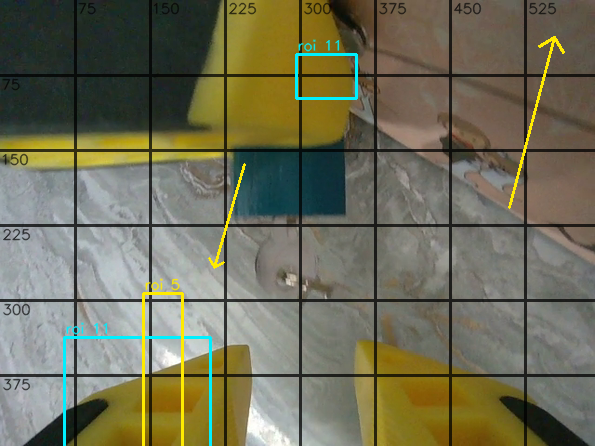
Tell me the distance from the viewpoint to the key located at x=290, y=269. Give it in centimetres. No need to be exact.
around 13 centimetres
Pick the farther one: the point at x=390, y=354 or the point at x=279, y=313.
the point at x=279, y=313
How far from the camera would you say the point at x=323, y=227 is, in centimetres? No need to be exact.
around 13 centimetres
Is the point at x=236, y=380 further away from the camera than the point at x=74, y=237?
no
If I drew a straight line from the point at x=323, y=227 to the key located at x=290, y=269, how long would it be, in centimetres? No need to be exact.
around 2 centimetres
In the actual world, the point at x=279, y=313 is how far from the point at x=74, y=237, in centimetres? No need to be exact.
around 11 centimetres
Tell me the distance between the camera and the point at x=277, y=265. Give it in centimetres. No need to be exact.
around 13 centimetres
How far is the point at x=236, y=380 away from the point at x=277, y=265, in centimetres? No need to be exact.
around 6 centimetres
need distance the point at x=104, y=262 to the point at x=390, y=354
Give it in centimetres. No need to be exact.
around 13 centimetres
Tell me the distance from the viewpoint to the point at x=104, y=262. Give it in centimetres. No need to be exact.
around 16 centimetres
